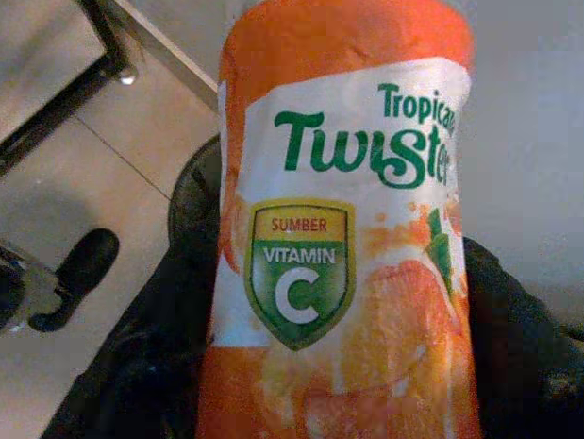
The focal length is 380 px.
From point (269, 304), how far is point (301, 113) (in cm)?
3.1

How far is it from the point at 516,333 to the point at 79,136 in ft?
2.294

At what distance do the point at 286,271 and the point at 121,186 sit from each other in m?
0.636

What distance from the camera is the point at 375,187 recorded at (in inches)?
2.39

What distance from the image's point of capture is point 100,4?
569mm

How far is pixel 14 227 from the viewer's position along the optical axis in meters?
0.602

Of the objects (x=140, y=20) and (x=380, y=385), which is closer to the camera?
(x=380, y=385)

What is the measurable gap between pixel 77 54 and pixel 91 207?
24.1 centimetres

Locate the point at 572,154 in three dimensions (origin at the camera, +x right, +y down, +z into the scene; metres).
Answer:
(0.161, -0.037, 0.216)

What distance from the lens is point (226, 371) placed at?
6.1 cm

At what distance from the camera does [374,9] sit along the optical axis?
6.1 centimetres

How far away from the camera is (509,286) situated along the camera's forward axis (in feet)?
0.232

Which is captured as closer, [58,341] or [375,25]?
[375,25]

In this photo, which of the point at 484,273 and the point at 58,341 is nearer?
the point at 484,273

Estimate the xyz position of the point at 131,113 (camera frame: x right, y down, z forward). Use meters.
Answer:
(-0.269, -0.177, 0.640)

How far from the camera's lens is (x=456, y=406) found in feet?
0.191

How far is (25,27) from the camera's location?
58.2cm

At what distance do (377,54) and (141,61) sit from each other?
0.686 metres

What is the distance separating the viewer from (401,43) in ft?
0.201

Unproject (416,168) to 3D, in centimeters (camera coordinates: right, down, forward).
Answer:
(2.0, -0.8, 6.2)
